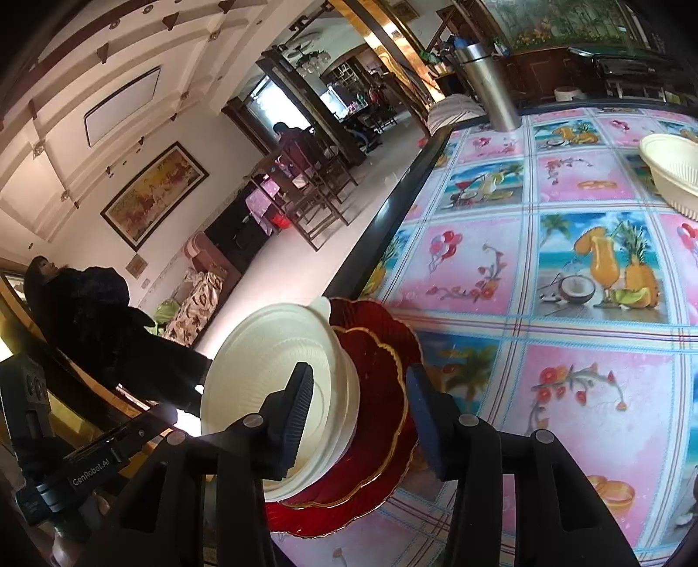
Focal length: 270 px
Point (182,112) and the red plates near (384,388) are 545.0 centimetres apart.
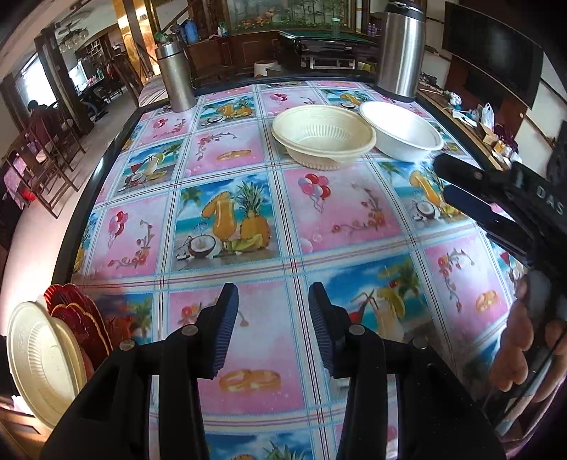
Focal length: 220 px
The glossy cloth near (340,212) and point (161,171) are 28.0 centimetres apart.
